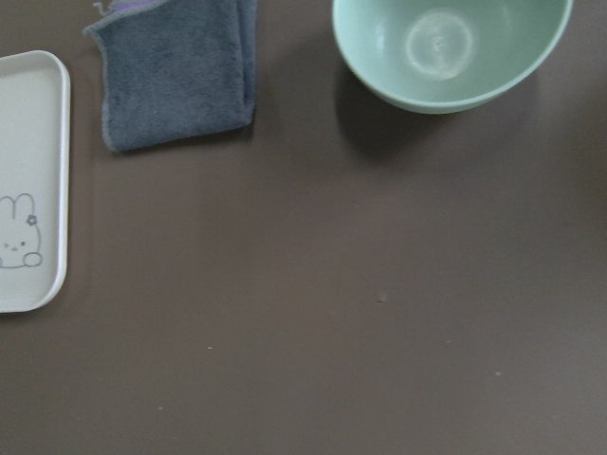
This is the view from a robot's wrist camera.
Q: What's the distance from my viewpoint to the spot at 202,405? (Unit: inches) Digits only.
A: 12.5
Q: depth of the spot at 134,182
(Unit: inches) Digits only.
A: 13.8
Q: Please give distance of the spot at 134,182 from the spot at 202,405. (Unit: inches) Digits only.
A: 7.1
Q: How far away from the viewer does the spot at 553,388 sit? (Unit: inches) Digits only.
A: 10.6
